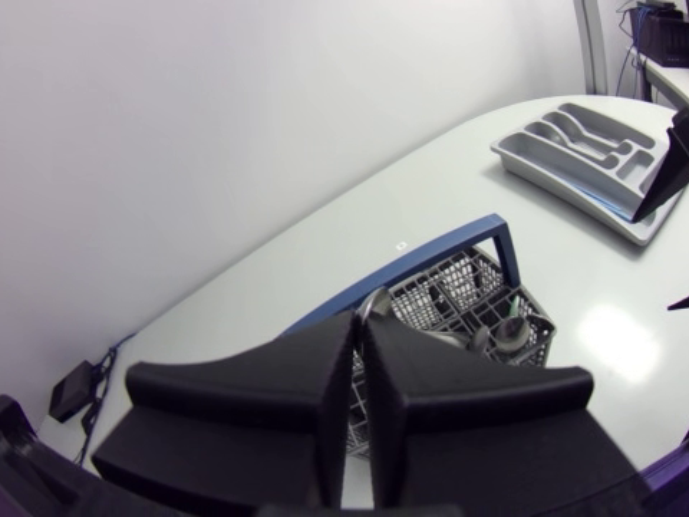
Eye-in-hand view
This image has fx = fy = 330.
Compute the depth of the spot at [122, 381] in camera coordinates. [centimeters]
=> Looks like 63.7 cm.
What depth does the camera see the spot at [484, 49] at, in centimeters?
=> Close to 70.7 cm.
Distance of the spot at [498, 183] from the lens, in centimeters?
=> Looks like 57.0 cm.
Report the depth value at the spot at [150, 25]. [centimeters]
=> Depth: 42.0 cm.
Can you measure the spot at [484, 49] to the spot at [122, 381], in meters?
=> Around 1.302 m.
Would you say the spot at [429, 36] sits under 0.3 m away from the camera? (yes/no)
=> No.
